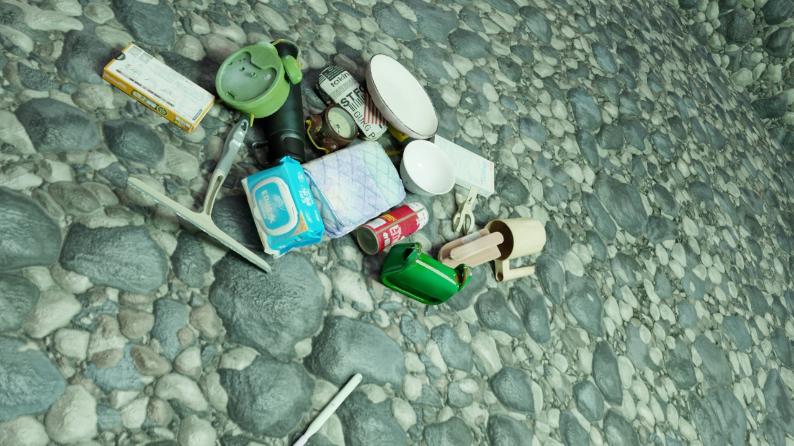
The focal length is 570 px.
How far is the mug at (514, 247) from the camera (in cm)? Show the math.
Edges: (515, 218), (515, 278)
Actual size across the line of sight ≈ 12.2 cm
Size in the image = 278 − 218 = 60 px
Distance = focal length × actual size ÷ size in the image = 570 × 12.2 ÷ 60 = 115.9 cm
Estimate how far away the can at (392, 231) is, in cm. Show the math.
Edges: (358, 245), (426, 208)
Actual size across the line of sight ≈ 13.6 cm
Size in the image = √((426 − 358)² + (245 − 208)²) = 77 px
Distance = focal length × actual size ÷ size in the image = 570 × 13.6 ÷ 77 = 100.7 cm
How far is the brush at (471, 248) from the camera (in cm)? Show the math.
Edges: (438, 260), (503, 237)
Actual size across the line of sight ≈ 13.0 cm
Size in the image = √((503 − 438)² + (260 − 237)²) = 69 px
Distance = focal length × actual size ÷ size in the image = 570 × 13.0 ÷ 69 = 107.4 cm
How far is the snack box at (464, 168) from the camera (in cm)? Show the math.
Edges: (431, 141), (494, 172)
Actual size across the line of sight ≈ 14.9 cm
Size in the image = √((494 − 431)² + (172 − 141)²) = 70 px
Distance = focal length × actual size ÷ size in the image = 570 × 14.9 ÷ 70 = 121.3 cm
